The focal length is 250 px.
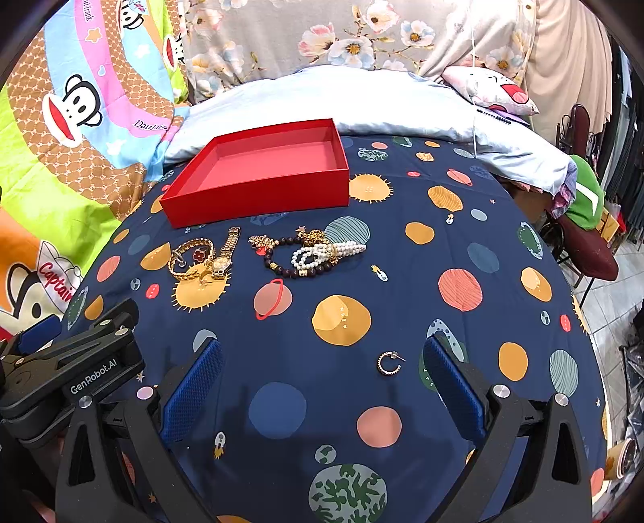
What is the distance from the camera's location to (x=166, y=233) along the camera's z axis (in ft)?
0.99

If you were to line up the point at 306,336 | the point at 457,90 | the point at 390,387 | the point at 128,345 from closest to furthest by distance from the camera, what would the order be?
the point at 128,345 → the point at 390,387 → the point at 306,336 → the point at 457,90

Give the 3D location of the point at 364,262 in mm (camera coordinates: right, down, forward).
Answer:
(40, -8, 240)

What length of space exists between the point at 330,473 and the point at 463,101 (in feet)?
3.93

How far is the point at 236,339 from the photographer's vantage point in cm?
19.5

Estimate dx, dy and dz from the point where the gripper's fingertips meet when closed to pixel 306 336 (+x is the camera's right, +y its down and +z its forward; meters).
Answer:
(-0.015, 0.016, 0.065)

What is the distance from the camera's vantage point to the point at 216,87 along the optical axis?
941 millimetres

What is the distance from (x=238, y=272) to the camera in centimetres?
24.4

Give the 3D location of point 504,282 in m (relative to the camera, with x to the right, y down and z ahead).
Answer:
(0.188, 0.012, 0.210)

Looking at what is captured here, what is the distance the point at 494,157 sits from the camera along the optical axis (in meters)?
0.46

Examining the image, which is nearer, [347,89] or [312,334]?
[312,334]

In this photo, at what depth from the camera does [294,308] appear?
21.2 centimetres

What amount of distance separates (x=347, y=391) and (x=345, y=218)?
0.19 m

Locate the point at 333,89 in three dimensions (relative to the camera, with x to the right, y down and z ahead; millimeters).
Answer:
(35, -657, 732)

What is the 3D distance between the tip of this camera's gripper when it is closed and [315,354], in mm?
61

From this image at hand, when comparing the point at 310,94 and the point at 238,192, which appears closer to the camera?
the point at 238,192

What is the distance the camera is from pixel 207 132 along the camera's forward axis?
1.602 ft

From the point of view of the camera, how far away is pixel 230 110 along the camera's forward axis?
63.7cm

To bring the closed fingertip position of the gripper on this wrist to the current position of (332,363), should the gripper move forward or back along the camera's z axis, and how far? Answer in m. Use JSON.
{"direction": "forward", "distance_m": 0.048}

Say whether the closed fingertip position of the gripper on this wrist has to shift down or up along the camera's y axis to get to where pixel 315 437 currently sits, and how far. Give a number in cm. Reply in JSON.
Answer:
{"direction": "down", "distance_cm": 7.7}

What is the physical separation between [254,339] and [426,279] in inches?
6.41

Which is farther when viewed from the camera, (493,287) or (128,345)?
(493,287)

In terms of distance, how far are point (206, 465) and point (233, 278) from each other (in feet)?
0.58

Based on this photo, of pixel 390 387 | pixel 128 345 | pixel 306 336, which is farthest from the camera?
pixel 306 336

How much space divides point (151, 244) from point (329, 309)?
26.9 centimetres

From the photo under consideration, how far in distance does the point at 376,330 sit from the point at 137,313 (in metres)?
0.18

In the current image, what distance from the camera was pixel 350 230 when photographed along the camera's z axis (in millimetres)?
271
